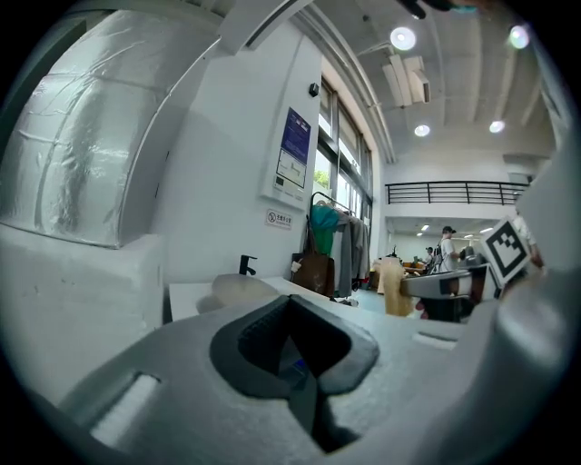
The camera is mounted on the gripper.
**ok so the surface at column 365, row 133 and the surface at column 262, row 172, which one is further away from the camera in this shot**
the surface at column 365, row 133

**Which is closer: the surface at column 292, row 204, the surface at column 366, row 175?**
the surface at column 292, row 204

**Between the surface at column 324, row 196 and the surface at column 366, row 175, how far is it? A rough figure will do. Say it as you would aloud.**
three hundred forty-two centimetres

